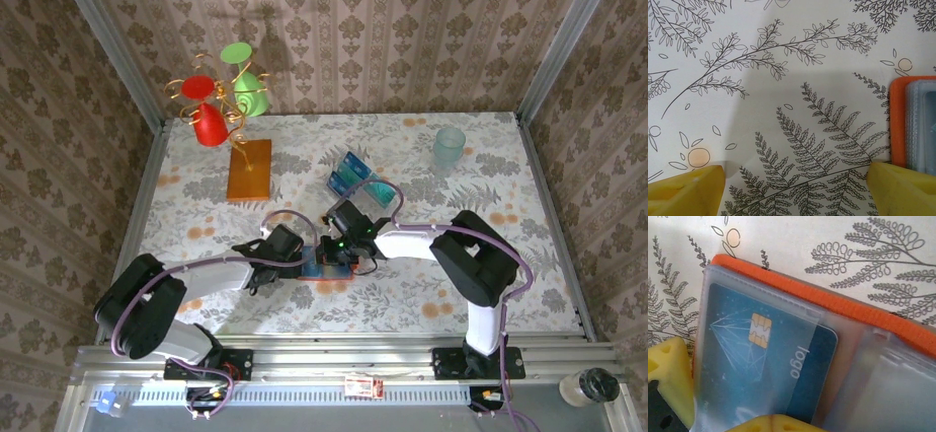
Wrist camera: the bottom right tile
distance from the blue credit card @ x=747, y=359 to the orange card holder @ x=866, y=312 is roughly 1.8 inches
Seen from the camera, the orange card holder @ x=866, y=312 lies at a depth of 3.0 inches.
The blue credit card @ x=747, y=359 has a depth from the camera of 3.8 inches.
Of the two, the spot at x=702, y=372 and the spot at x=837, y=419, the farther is the spot at x=702, y=372.
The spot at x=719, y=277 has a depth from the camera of 3.8 inches.
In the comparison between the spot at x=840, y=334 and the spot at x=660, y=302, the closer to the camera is the spot at x=840, y=334.
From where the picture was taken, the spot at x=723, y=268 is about 3.9 inches away.
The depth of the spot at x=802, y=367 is 3.4 inches.
